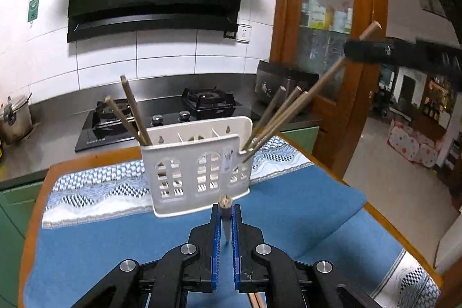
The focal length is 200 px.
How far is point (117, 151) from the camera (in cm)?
50.9
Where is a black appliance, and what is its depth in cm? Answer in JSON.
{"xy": [272, 74], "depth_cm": 85.1}
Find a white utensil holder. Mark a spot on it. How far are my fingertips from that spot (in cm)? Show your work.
Where the fingertips would meet: pixel (226, 212), depth ≈ 13.1 cm
White utensil holder: pixel (192, 163), depth ≈ 28.7 cm
Ahead = object depth − fingertip depth = 28.7 − 13.1 = 15.6 cm
Right of the fingertips ≈ -5.1 cm
Down from the fingertips ≈ -3.0 cm
Straight-line distance = √(ahead² + right² + down²) = √(15.6² + (-5.1)² + (-3.0)²) = 16.7 cm
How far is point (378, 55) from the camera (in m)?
0.097
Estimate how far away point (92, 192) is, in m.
0.345
